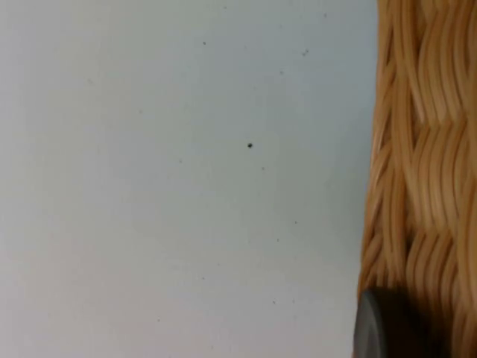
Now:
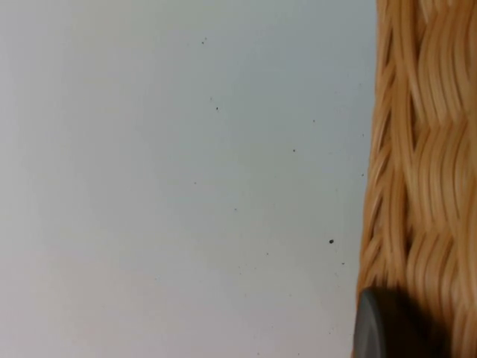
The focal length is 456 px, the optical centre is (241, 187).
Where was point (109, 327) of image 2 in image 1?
[2, 244]
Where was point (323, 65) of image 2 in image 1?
out of view
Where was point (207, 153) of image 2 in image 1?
[106, 44]
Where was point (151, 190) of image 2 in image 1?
[40, 88]
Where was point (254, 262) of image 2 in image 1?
[168, 168]
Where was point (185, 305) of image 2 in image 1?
[90, 216]
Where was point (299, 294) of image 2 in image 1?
[218, 199]
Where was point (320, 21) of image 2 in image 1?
out of view
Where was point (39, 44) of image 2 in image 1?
out of view
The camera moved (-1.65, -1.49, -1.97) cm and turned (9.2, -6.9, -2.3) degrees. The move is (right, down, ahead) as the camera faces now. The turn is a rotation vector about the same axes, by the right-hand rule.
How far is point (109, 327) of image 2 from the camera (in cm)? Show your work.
Match in image 1: (2, 244)
Lens distortion: small
Without the rotation = (2, 244) rotated by (-9.2, 6.9, 2.3) degrees = (59, 307)
Disparity in x = 59 - 109 = -50 px
Pixels from centre = 59 - 241 = -182 px
Depth = (focal length × move right - pixels from centre × move ahead) / disparity = (456 × (-1.65) - (-182) × (-1.97)) / (-50) = (-752.4 - 358.54) / (-50) = -1110.94 / (-50) = 22.2 cm
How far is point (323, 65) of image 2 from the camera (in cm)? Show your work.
Match in image 1: out of view, so can't triangulate
Depth ≈ 29.0 cm
